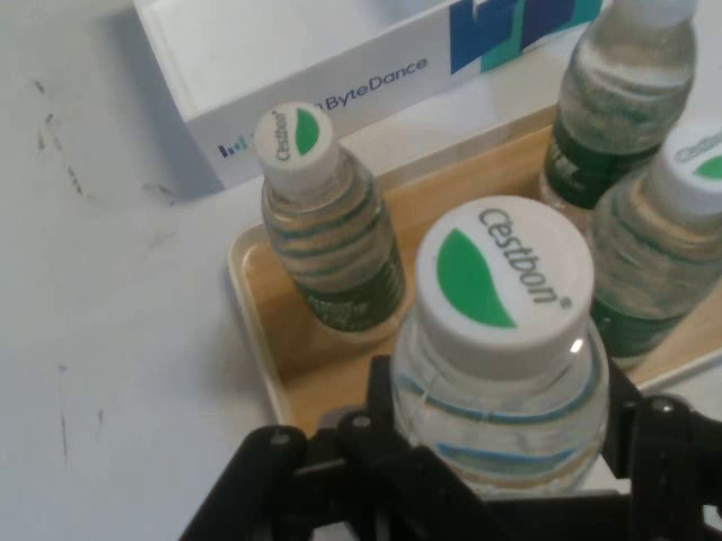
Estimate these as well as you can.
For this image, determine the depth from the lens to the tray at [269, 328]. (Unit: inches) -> 17
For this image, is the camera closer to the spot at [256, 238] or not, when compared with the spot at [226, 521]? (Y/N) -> N.
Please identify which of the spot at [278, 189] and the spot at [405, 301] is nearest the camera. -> spot at [278, 189]
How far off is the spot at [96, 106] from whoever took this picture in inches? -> 21
